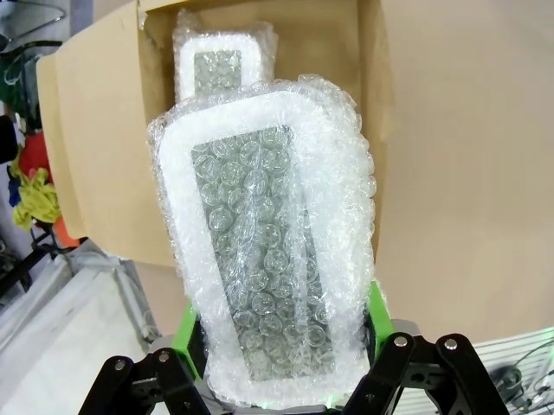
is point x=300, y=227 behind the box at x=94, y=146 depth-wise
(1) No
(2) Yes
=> (1)
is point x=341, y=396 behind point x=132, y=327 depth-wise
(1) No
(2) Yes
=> (1)
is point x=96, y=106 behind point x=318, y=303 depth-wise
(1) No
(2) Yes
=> (2)
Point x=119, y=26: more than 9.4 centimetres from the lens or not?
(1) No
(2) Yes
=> (2)
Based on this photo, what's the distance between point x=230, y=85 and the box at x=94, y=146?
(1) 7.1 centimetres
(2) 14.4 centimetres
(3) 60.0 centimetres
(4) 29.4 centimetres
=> (2)
